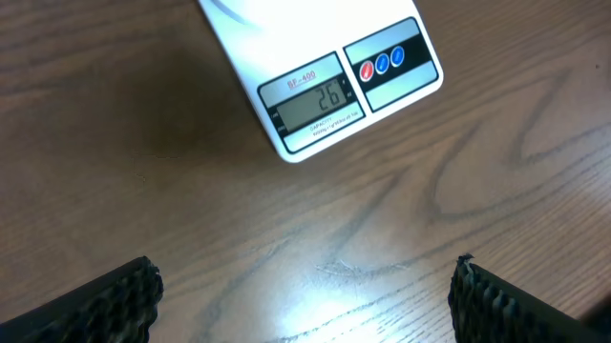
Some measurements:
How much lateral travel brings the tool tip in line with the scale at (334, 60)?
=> Right 0.8 inches.
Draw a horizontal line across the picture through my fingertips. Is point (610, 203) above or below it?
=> Above.
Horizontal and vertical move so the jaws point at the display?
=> Right 0.1 inches; up 0.6 inches.
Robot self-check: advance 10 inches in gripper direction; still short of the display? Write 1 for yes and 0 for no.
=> 0
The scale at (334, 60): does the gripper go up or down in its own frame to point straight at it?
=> Up.
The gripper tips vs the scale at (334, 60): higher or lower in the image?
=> Lower.
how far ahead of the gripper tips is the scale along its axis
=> 6.9 inches.
